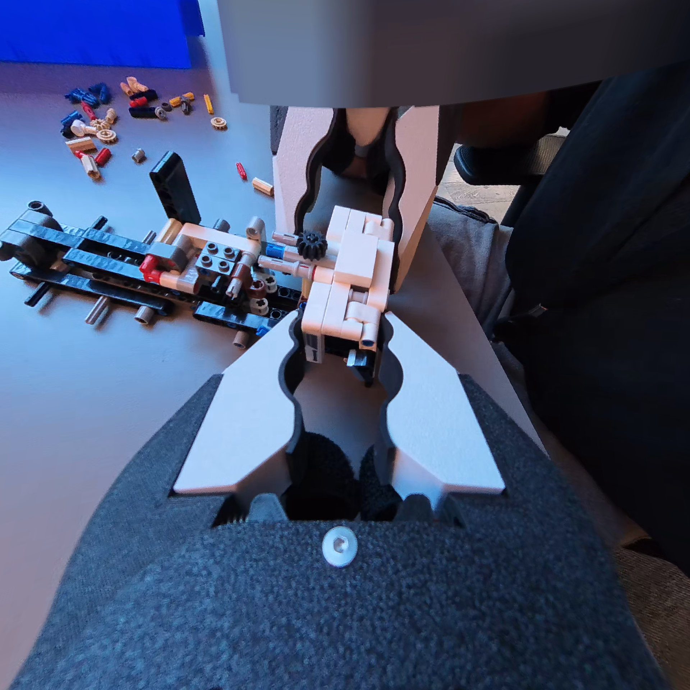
Can you tell me which is farther away, the long black Lego chassis at (112, 257) or the white cab block at (344, 289)?
A: the long black Lego chassis
B: the white cab block
Answer:
A: the long black Lego chassis
Can you tell me which is farther away, the spot at (42, 513) or the spot at (681, 198)?
A: the spot at (42, 513)
B: the spot at (681, 198)
Answer:
B: the spot at (681, 198)
Can you tell me which is farther away, the spot at (113, 11) or the black gear at (312, 244)?
A: the black gear at (312, 244)
B: the spot at (113, 11)
Answer:
B: the spot at (113, 11)
Can you tell me which is farther away, the spot at (499, 425) or the spot at (610, 382)?
A: the spot at (499, 425)
B: the spot at (610, 382)
Answer:
B: the spot at (610, 382)
Can you tell me which is farther away, the spot at (507, 285) or the spot at (441, 456)?
A: the spot at (441, 456)
B: the spot at (507, 285)
Answer:
B: the spot at (507, 285)
